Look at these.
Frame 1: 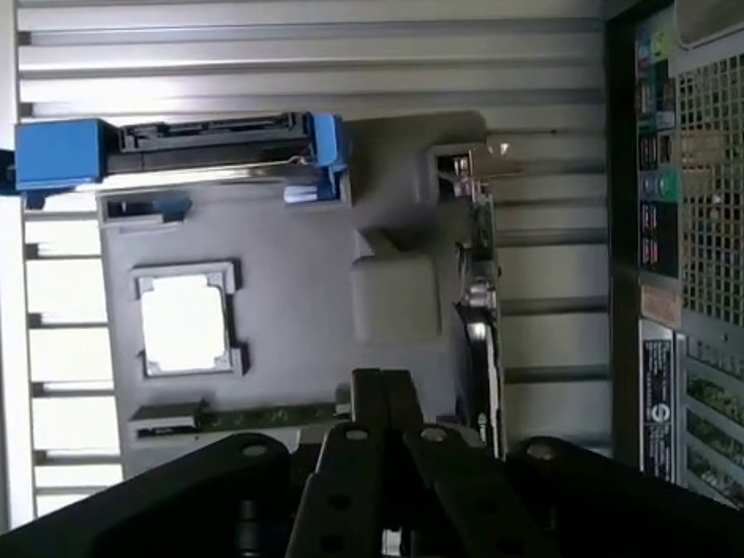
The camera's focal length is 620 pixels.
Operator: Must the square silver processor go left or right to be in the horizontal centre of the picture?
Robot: Right
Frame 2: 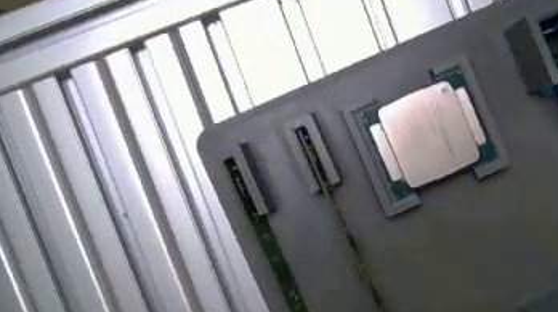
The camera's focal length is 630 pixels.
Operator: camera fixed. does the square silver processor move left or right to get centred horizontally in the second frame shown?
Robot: Left
